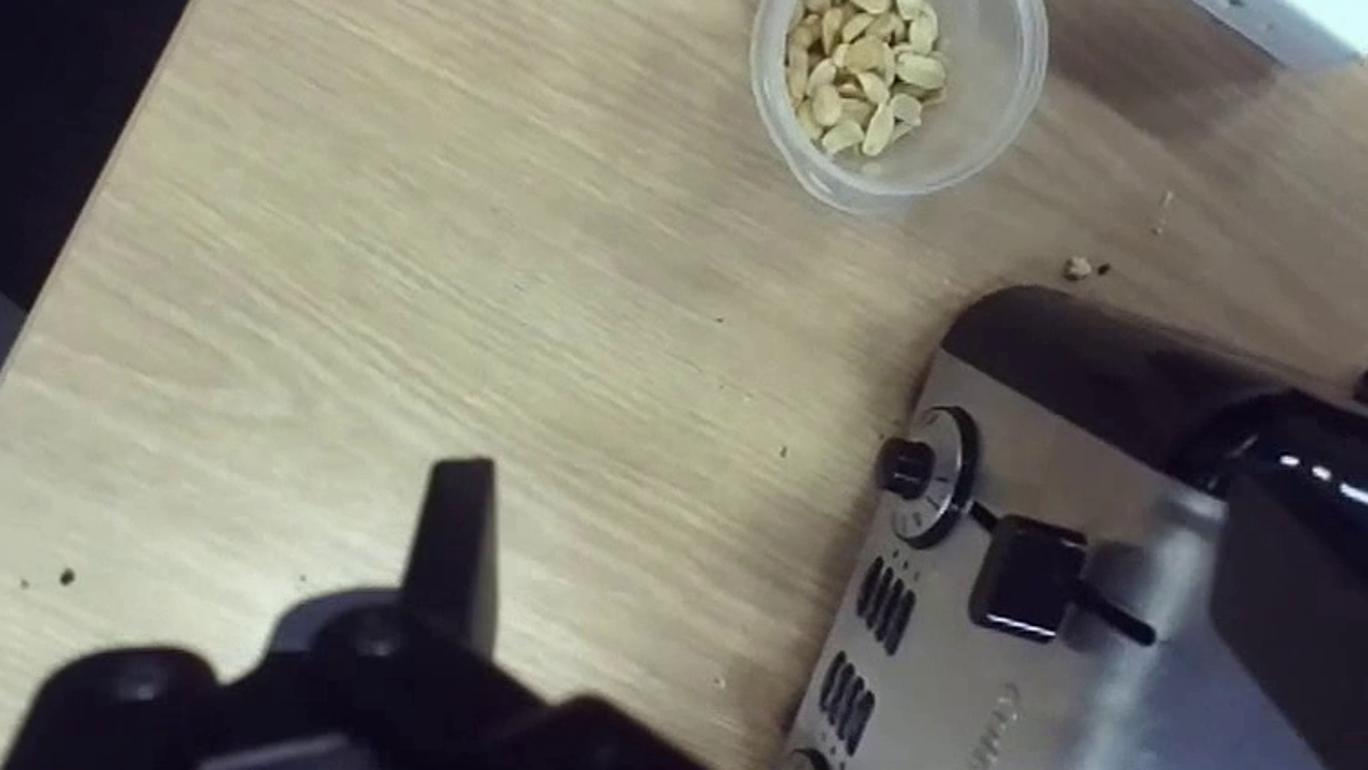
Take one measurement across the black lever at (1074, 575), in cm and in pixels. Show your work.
Real size: about 3.0 cm
Edges: (1056, 638), (1086, 538)
Size in the image = sqrt((1086 - 1056)^2 + (638 - 538)^2) = 104 px
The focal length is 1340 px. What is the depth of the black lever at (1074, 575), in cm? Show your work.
Distance = focal length * real size / size in the image = 1340 * 3.0 / 104 = 38.7 cm
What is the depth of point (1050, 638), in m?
0.387
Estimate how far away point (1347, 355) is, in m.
0.556
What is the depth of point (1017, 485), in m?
0.427
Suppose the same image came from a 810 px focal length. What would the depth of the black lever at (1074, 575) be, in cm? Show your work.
Distance = focal length * real size / size in the image = 810 * 3.0 / 104 = 23.4 cm
